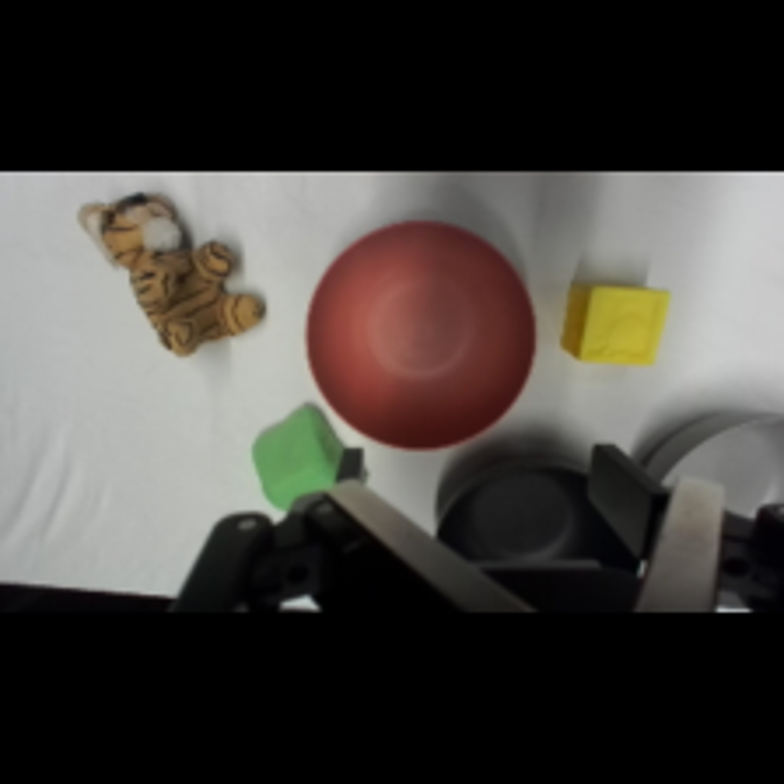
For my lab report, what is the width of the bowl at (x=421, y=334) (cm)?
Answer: Probably around 17.6 centimetres.
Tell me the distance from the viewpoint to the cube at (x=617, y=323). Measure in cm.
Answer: The camera is 31.8 centimetres from the cube at (x=617, y=323).
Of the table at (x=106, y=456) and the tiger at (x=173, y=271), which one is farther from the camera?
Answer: The table.
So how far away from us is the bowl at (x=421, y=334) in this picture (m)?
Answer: That's 0.373 metres.
